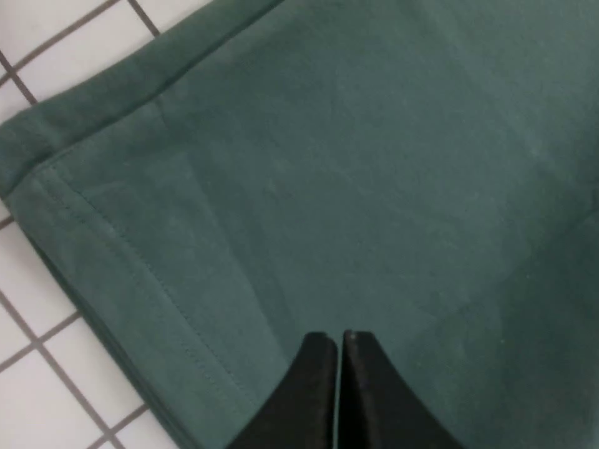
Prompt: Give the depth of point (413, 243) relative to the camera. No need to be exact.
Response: 20 cm

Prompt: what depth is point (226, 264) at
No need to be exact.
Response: 20 cm

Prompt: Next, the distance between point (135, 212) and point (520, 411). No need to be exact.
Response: 16 cm

